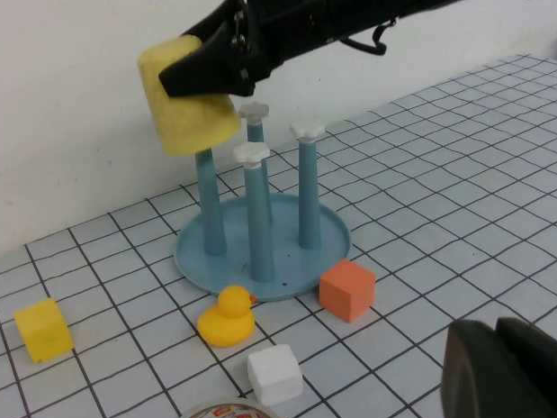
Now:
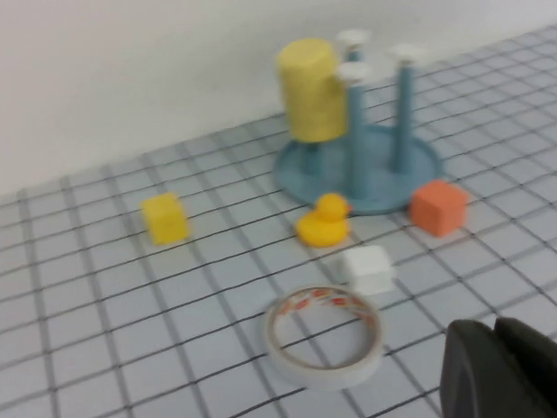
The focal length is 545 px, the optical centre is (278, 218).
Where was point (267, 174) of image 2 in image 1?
[167, 259]
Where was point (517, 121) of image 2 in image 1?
[422, 181]
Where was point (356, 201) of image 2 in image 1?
[263, 285]
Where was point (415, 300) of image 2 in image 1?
[326, 403]
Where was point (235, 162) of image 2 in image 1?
[130, 248]
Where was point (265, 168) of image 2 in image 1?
[164, 252]
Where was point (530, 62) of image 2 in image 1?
[431, 117]
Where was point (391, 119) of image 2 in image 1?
[298, 187]
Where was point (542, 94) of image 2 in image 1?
[444, 150]
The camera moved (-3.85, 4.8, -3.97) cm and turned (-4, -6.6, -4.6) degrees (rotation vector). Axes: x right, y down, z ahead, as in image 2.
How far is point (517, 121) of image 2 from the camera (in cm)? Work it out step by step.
Same point in image 1: (422, 181)
Lens distortion: small
Corrected for the turn = (422, 181) rotated by (4, 6.6, 4.6) degrees = (497, 155)
Shift in y = 155 - 121 = 34 px
Pixels from centre = 155 - 218 = -63 px
Depth = (focal length · move down - pixels from centre · move ahead) / shift = (545 · 4.8 - (-63) · (-3.97)) / 34 = (2616 - 250.11) / 34 = 2365.89 / 34 = 69.6 cm
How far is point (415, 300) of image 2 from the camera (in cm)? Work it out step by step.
Same point in image 1: (326, 403)
Lens distortion: small
Corrected for the turn = (326, 403) rotated by (4, 6.6, 4.6) degrees = (375, 370)
Shift in y = 370 - 300 = 70 px
Pixels from centre = 370 - 218 = 152 px
Depth = (focal length · move down - pixels from centre · move ahead) / shift = (545 · 4.8 - 152 · (-3.97)) / 70 = (2616 - (-603.44)) / 70 = 3219.44 / 70 = 46.0 cm
